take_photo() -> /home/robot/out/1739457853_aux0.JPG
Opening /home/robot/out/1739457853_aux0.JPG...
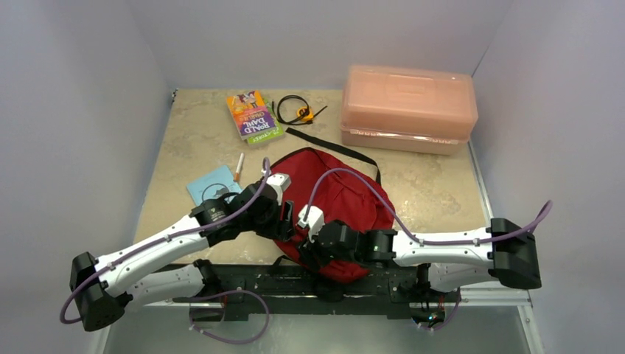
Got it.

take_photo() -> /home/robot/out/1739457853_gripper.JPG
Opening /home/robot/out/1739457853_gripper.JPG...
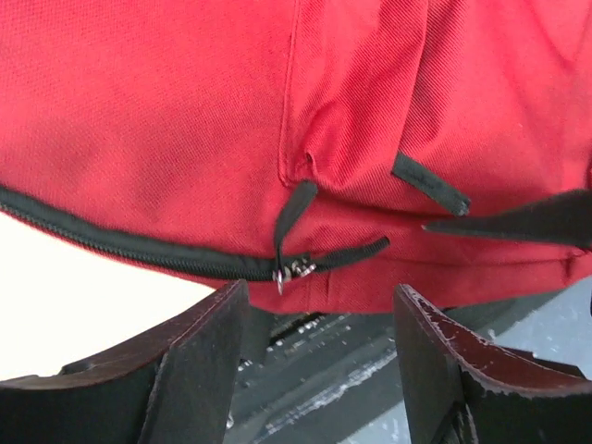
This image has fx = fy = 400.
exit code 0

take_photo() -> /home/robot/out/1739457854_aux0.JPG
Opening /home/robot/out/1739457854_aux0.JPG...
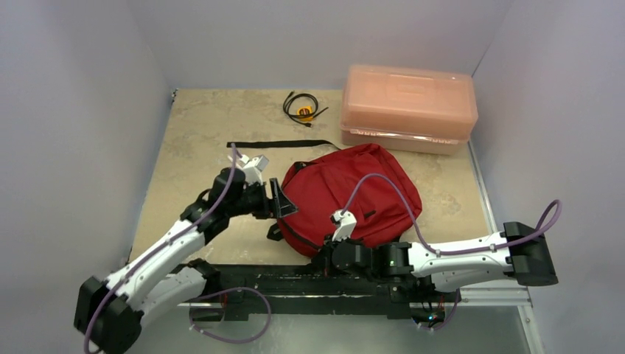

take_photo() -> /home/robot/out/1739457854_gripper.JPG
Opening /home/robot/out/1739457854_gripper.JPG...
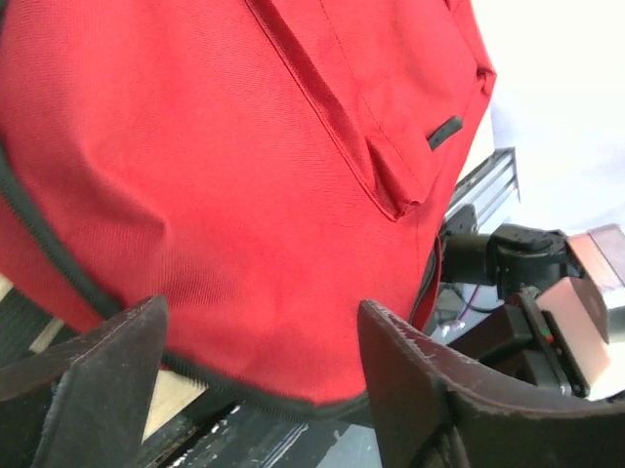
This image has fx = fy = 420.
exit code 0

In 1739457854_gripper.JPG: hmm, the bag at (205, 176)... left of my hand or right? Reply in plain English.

Relative to the gripper, the bag at (205, 176) is on the left.

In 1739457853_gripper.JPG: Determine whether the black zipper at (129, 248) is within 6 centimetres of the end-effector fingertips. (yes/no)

no

